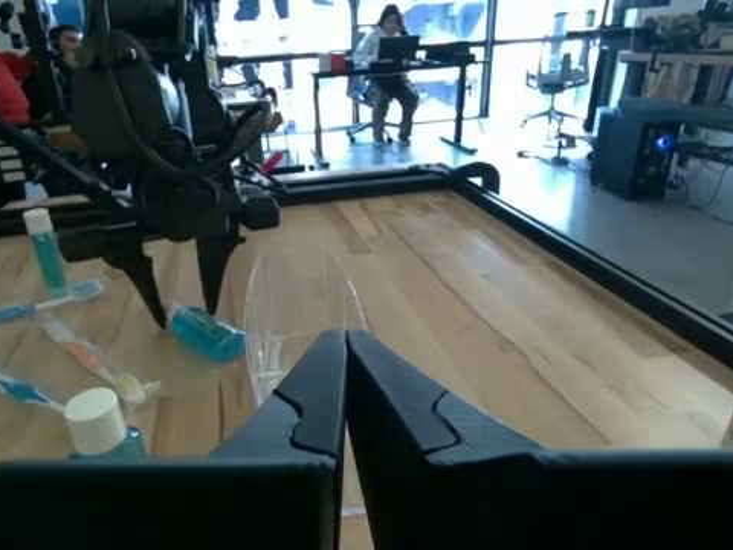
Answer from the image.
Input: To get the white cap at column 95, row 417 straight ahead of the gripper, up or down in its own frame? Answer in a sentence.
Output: In gripper coordinates, the vertical direction toward the white cap at column 95, row 417 is down.
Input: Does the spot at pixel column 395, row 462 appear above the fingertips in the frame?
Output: No.
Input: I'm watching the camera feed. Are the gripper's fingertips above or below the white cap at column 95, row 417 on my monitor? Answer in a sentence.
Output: The gripper's fingertips appear above the white cap at column 95, row 417 in the camera image.
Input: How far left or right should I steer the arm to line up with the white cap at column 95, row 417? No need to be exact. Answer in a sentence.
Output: Laterally, the white cap at column 95, row 417 lies away from the gripper tips by 10 centimeters to the left.
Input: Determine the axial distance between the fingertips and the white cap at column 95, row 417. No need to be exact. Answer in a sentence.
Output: The forward distance from the fingertips along the gripper's axis to the white cap at column 95, row 417 is 8 centimeters.
